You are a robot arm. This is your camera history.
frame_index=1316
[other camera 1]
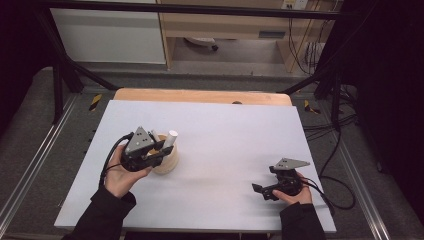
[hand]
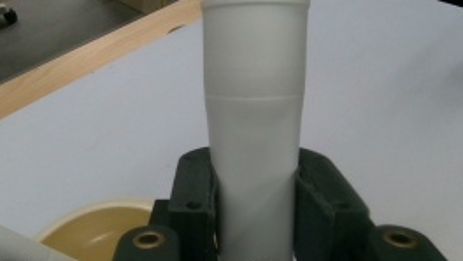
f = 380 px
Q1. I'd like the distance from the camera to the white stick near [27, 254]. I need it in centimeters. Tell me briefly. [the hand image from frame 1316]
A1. It's 14.4cm away.

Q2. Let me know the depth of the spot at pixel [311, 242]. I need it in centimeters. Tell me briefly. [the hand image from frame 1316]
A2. Somewhere near 8.3cm.

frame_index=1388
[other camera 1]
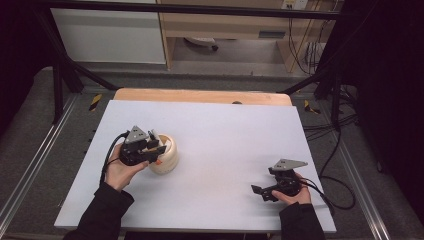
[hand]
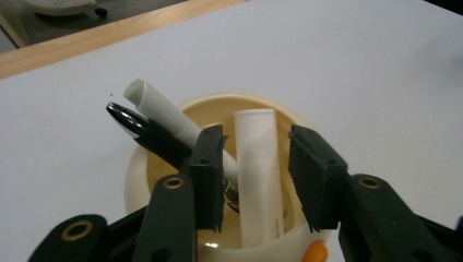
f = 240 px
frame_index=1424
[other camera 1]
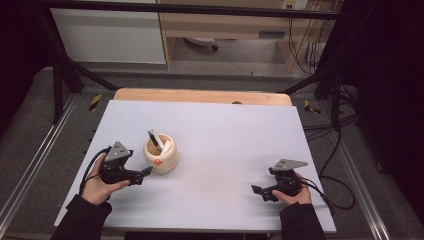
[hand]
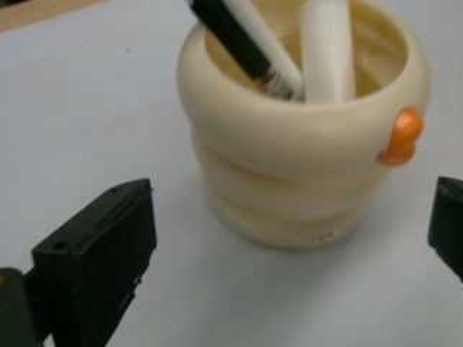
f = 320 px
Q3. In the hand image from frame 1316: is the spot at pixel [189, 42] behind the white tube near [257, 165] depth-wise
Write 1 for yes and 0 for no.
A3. 1

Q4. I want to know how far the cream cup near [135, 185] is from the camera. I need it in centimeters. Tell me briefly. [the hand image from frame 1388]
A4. About 8.8cm.

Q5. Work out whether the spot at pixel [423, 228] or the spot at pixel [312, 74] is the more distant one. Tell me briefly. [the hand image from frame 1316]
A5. The spot at pixel [312, 74] is further.

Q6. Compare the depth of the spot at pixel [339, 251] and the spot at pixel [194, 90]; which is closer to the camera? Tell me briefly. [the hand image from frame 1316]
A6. The spot at pixel [339, 251] is closer.

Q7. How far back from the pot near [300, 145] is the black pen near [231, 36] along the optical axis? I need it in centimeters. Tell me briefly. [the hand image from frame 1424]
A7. Just about 2.2cm.

